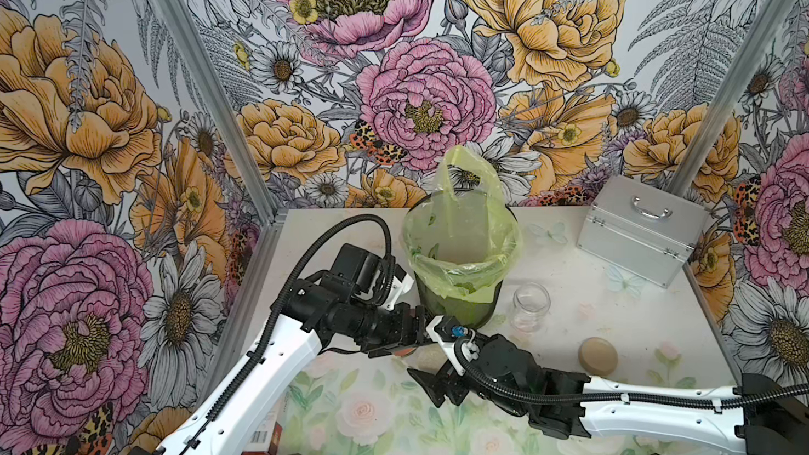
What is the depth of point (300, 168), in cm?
115.7
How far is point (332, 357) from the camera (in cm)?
94.9
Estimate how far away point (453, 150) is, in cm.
86.5
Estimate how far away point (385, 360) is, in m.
0.938
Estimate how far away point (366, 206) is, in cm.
127.0
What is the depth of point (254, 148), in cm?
110.7
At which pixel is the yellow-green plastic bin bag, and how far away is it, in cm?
(462, 238), 98.7 cm
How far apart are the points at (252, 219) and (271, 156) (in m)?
0.196
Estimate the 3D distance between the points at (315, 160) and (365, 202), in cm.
18.9
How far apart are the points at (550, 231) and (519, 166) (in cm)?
20.4
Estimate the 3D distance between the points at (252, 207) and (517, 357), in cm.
95.2
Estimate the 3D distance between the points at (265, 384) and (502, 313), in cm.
64.9
